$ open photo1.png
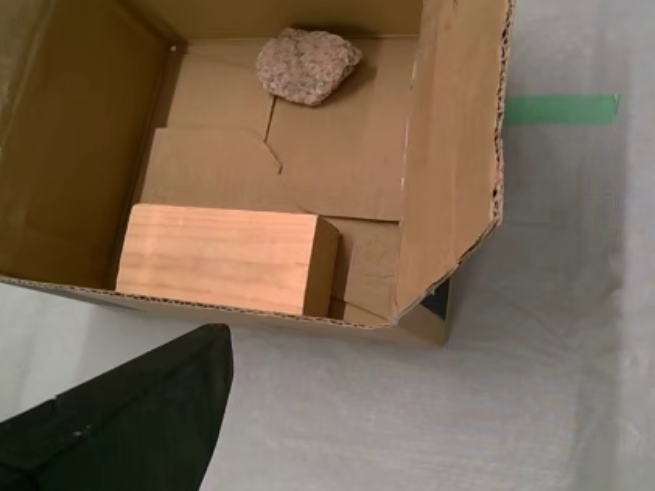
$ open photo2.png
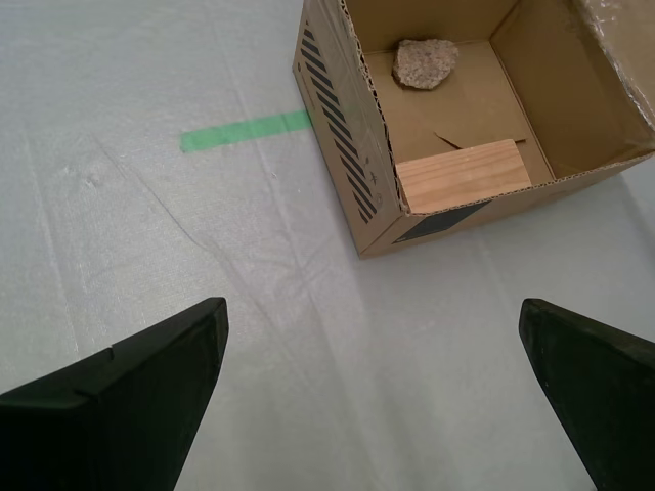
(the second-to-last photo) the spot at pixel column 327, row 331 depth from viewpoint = 31.8cm
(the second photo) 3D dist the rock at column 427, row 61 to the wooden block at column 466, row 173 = 12.4cm
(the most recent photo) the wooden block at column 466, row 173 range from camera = 33.1cm
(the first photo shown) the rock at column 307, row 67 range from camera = 38.5cm
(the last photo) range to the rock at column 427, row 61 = 37.5cm
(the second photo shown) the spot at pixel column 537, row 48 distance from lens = 37.7cm
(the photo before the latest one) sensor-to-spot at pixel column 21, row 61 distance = 35.1cm
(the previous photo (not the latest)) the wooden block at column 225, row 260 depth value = 34.6cm
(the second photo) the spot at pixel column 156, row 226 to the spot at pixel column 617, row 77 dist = 38.1cm
